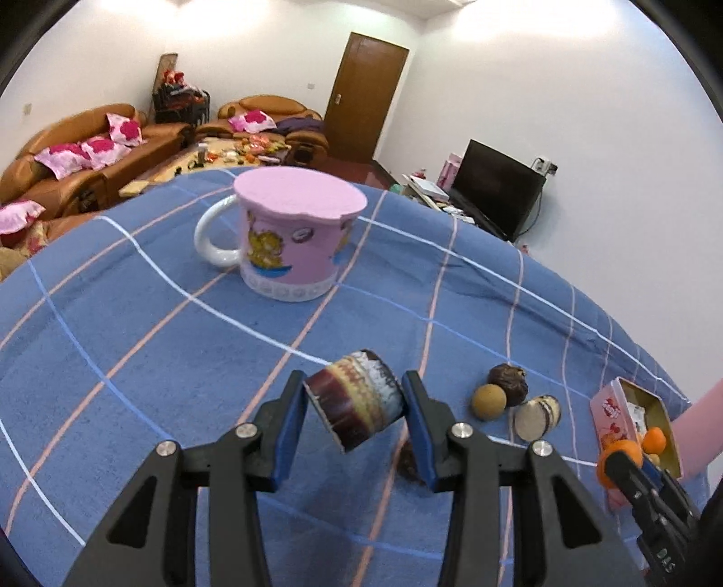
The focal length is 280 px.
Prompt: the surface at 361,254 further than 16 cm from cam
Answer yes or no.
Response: Yes.

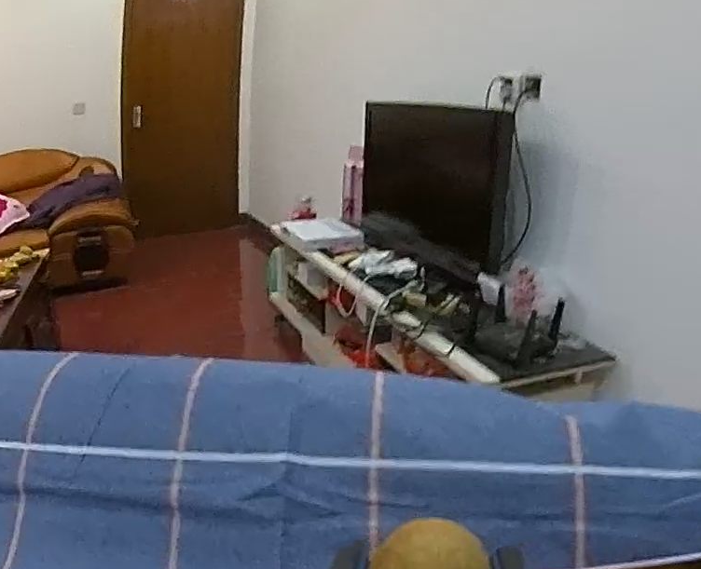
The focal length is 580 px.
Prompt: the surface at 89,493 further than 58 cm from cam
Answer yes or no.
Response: No.

